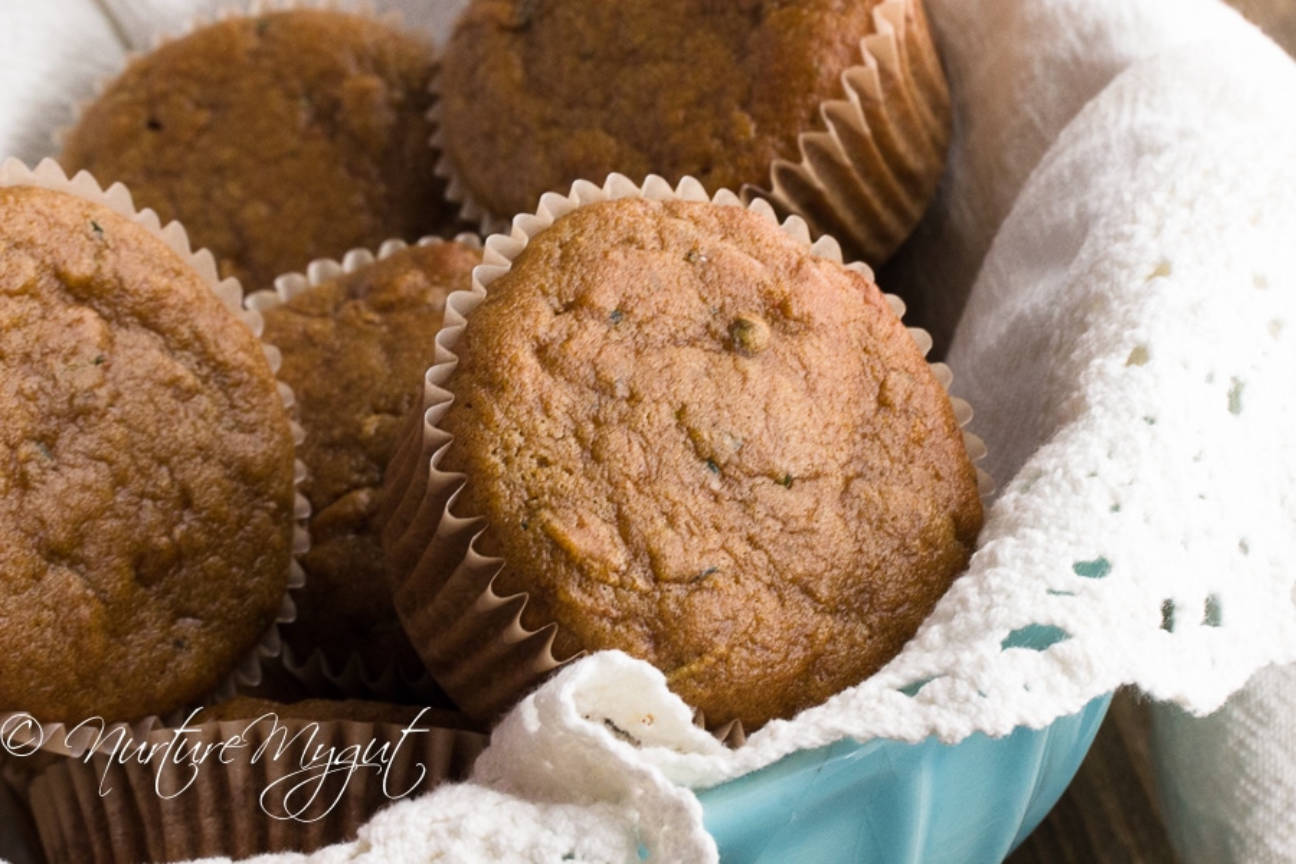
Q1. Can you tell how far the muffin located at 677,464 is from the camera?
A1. 22.0 centimeters

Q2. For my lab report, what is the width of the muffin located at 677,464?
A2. 6.7 centimeters

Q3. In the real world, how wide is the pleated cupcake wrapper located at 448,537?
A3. 6.9 centimeters

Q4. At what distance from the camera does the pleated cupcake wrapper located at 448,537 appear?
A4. 22.2 centimeters

